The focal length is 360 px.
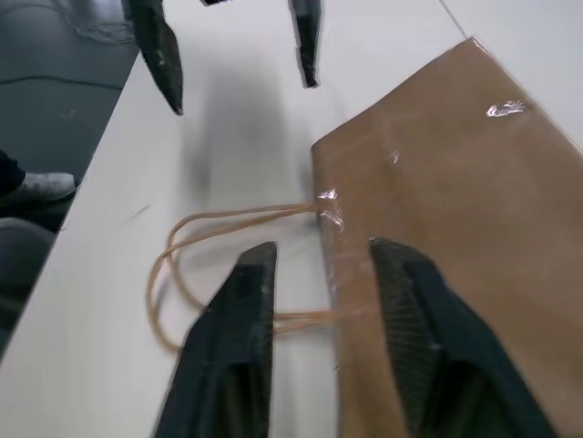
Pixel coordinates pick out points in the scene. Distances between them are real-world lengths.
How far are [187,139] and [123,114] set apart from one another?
0.06 meters

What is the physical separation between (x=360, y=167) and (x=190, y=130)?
5.53 inches

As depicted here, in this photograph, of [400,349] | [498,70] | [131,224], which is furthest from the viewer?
[131,224]

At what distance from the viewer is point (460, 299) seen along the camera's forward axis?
70 mm

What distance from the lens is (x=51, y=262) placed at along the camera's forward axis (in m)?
0.20

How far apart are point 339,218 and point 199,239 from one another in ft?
0.27

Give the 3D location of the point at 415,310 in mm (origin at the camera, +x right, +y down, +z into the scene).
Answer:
(25, 18, 68)

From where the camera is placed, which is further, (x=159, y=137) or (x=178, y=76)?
(x=159, y=137)

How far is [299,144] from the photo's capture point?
27.8 centimetres

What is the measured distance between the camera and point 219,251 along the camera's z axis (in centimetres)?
21.2

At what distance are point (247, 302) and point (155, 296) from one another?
140mm

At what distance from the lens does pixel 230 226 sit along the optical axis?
22.2cm

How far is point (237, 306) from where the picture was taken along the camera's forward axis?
7.0 cm

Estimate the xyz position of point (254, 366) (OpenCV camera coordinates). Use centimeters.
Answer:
(-0.5, 2.5, 6.0)

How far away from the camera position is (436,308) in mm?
66

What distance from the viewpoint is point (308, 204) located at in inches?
9.09

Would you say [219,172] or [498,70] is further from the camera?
[219,172]
